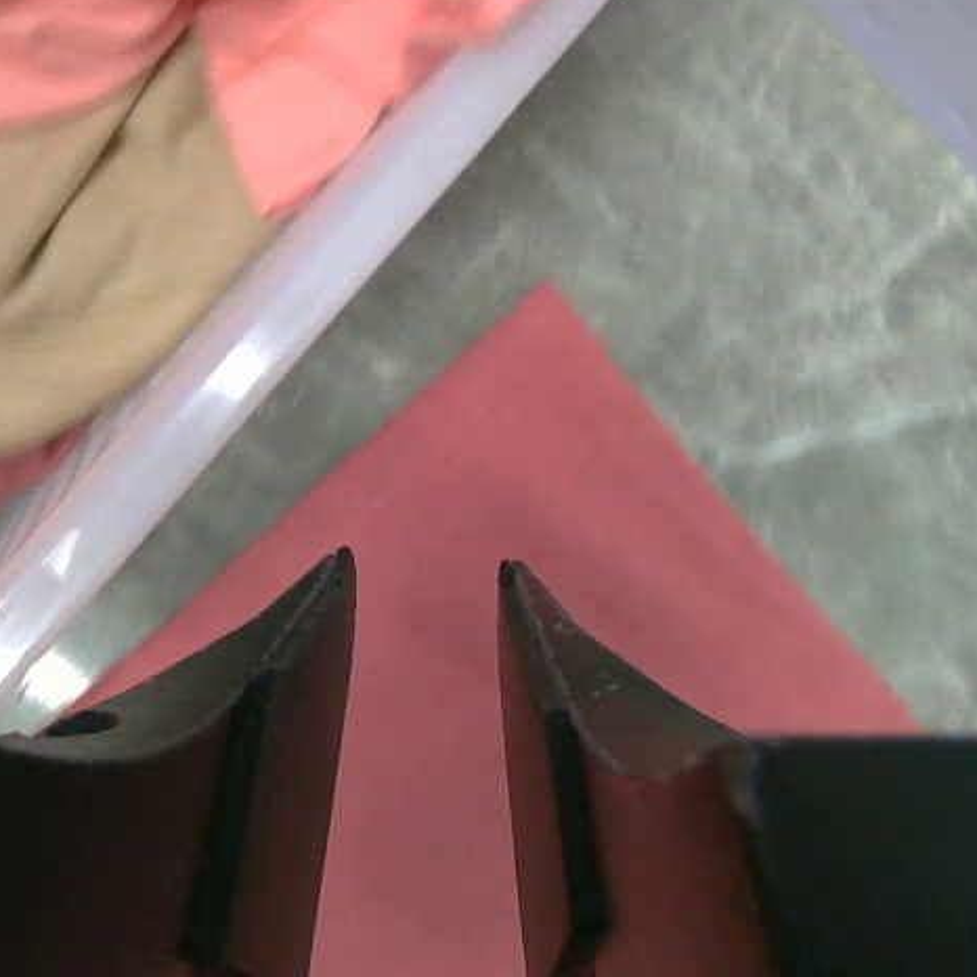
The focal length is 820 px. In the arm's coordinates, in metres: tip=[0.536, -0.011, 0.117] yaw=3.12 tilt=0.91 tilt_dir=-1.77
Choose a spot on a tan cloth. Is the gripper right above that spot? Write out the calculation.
Tan cloth: at (3, 286)
Spot straight below the gripper: (366, 539)
Offset right in the picture ≈ -0.083 m
Offset up in the picture ≈ 0.057 m
Picture right, in the arm's axes = (cos(yaw), sin(yaw)) = (cos(3.12), sin(3.12)) = (-1.000, 0.022)
Picture up, in the arm's axes = (-sin(yaw), cos(yaw)) = (-0.022, -1.000)
Move = offset right × picture right + offset up × picture up = -0.083 × (-1.000, 0.022) + 0.057 × (-0.022, -1.000) = (0.082, -0.059) m
Goal = tip + move = (0.536, -0.011) + (0.082, -0.059) = (0.618, -0.070) m
Length of the move = √(0.082² + (-0.059)²) = 0.101 m
Lined up (within 0.02 m)? 0.101 ≥ 0.02, so no
